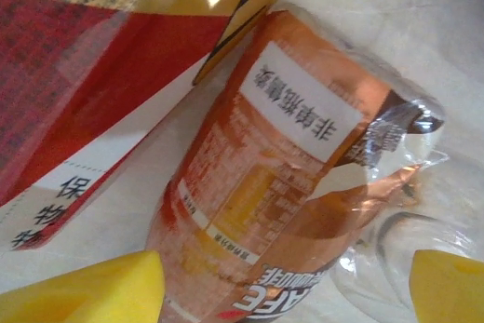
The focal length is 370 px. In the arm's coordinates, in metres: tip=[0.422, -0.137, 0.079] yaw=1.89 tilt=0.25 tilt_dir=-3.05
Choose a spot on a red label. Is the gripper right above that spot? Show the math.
Red label: pixel (102, 47)
Spot straight below the gripper: (286, 269)
Error right in the picture ≈ -0.037 m
Error up in the picture ≈ 0.055 m
Picture right, in the arm's axes = (cos(yaw), sin(yaw)) = (cos(1.89), sin(1.89)) = (-0.314, 0.949)
Picture up, in the arm's axes = (-sin(yaw), cos(yaw)) = (-0.949, -0.314)
Move = error right × picture right + error up × picture up = -0.037 × (-0.314, 0.949) + 0.055 × (-0.949, -0.314) = (-0.041, -0.052) m
New position = tip + move = (0.422, -0.137) + (-0.041, -0.052) = (0.381, -0.189) m
Length of the move = √((-0.041)² + (-0.052)²) = 0.066 m
Lined up (within 0.02 m)? 0.066 ≥ 0.02, so no
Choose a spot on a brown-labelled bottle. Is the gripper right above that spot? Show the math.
Brown-labelled bottle: pixel (270, 206)
Spot straight below the gripper: (286, 269)
Error right in the picture ≈ -0.004 m
Error up in the picture ≈ 0.019 m
Picture right, in the arm's axes = (cos(yaw), sin(yaw)) = (cos(1.89), sin(1.89)) = (-0.314, 0.949)
Picture up, in the arm's axes = (-sin(yaw), cos(yaw)) = (-0.949, -0.314)
Move = error right × picture right + error up × picture up = -0.004 × (-0.314, 0.949) + 0.019 × (-0.949, -0.314) = (-0.017, -0.010) m
New position = tip + move = (0.422, -0.137) + (-0.017, -0.010) = (0.405, -0.147) m
Length of the move = √((-0.017)² + (-0.010)²) = 0.01972 m
Lined up (within 0.02 m)? 0.01972 < 0.02, so yes
